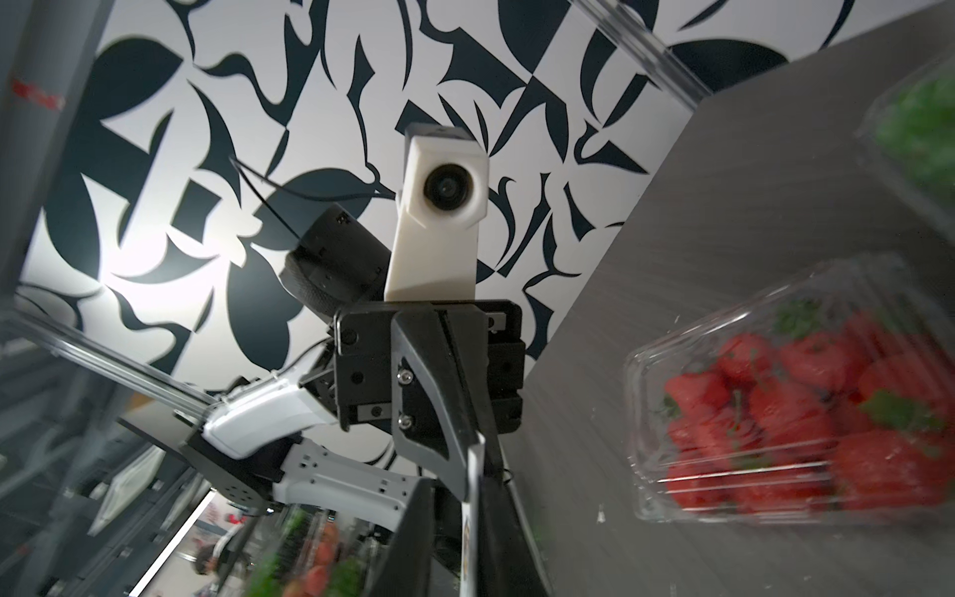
Q: For alignment with the strawberry box located at (791, 403), is a rightward move of the end effector required? Answer yes or no.
A: Yes.
Q: The strawberry box located at (791, 403) — how far ahead of the fingertips along the approach axis (mm)?
A: About 116 mm.
